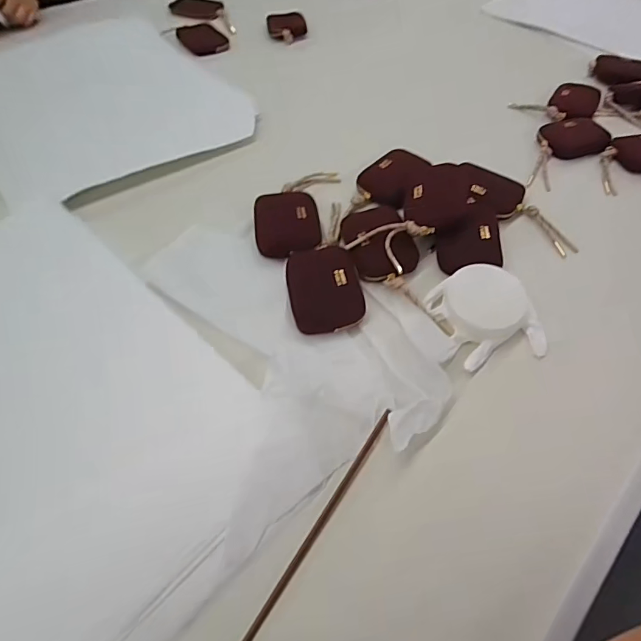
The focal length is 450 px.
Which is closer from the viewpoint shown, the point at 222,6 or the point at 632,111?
the point at 632,111

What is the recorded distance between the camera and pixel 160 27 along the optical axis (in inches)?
38.75

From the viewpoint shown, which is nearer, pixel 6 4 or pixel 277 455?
pixel 277 455

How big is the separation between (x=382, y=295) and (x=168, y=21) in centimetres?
88.3

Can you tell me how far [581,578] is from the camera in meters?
0.363

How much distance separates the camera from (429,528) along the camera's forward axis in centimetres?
40.2

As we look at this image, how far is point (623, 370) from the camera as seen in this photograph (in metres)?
0.460

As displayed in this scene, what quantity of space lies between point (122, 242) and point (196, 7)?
790 millimetres

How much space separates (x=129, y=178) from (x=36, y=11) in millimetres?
659

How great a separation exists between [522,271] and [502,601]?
0.357 meters

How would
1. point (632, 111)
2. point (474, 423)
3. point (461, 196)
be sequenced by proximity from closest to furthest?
point (474, 423)
point (461, 196)
point (632, 111)

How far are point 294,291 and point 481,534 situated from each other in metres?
0.315

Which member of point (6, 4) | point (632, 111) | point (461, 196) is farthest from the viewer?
point (6, 4)

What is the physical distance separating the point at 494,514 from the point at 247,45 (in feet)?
3.231

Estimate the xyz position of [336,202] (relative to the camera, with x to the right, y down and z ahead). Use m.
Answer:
(0.027, -0.173, 0.649)

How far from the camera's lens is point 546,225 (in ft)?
1.912

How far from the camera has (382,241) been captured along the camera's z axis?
553 mm

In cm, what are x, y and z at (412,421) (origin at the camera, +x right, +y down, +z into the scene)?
(9.0, 9.5, 42.9)

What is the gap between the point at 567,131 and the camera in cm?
67.1

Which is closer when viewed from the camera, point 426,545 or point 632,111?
point 426,545

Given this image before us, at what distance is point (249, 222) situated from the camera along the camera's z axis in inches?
23.93

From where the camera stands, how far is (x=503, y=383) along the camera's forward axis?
1.539 feet

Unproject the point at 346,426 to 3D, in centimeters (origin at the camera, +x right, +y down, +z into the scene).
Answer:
(3.0, 10.2, 45.3)
